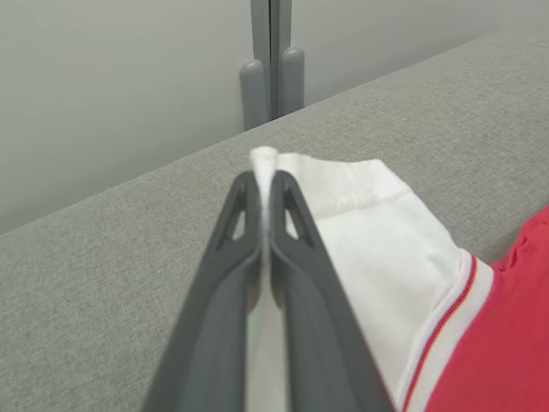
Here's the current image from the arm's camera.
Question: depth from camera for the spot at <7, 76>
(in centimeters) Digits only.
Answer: 45.6

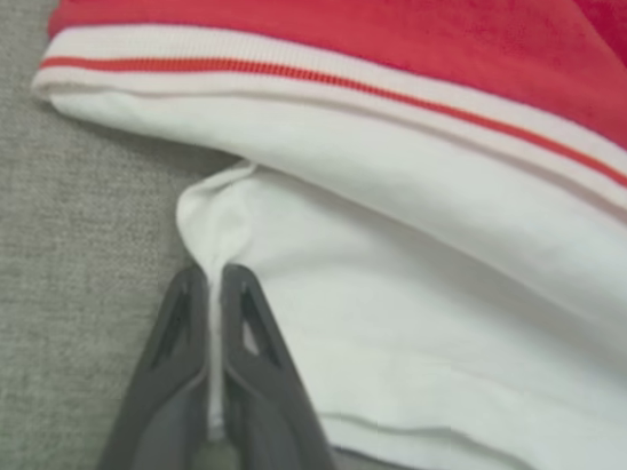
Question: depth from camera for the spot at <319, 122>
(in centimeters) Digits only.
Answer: 11.0

